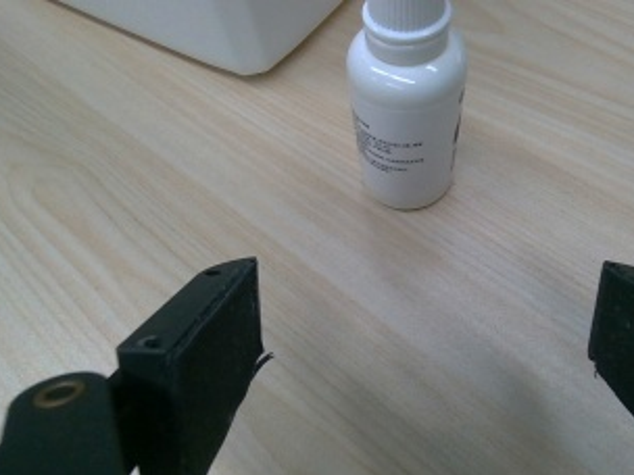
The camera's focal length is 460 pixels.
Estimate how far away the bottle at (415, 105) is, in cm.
12.1
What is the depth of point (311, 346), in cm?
13.1
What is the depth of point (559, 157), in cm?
16.0
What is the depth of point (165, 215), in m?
0.155
